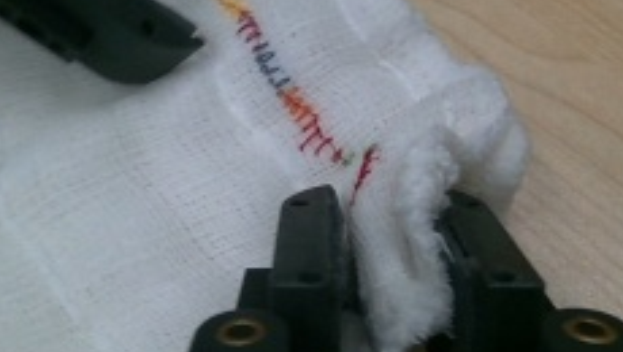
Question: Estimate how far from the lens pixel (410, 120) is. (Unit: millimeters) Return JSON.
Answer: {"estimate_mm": 94}

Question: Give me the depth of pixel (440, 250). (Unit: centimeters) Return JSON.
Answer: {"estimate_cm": 8.0}

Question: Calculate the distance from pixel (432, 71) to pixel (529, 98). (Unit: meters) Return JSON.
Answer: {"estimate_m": 0.032}

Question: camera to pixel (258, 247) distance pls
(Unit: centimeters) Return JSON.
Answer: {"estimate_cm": 9.8}

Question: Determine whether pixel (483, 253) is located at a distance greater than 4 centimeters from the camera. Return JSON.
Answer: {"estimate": true}

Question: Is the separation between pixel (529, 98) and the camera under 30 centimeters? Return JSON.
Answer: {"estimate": true}

